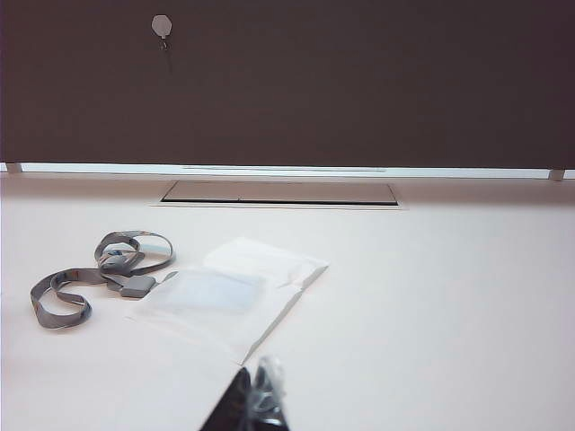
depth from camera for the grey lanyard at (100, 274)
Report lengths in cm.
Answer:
43.1
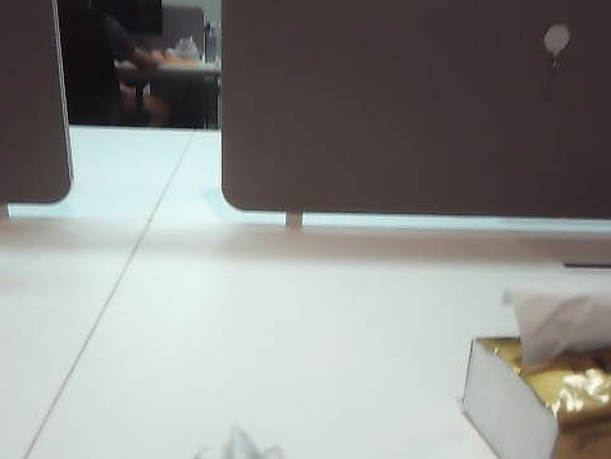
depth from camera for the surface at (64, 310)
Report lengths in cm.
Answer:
53.4
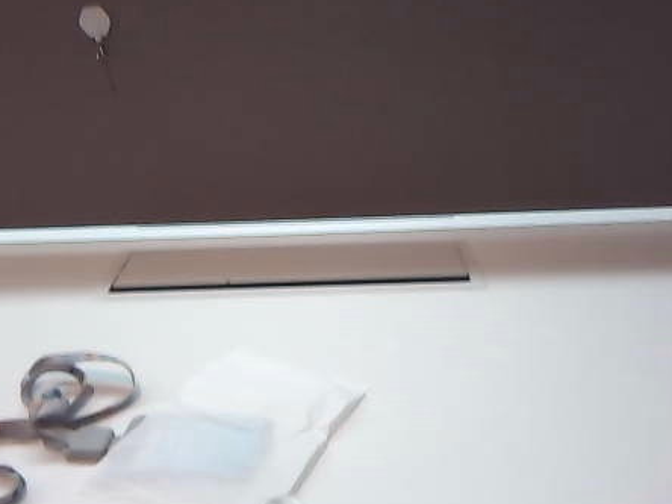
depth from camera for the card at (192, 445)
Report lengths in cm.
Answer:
48.4
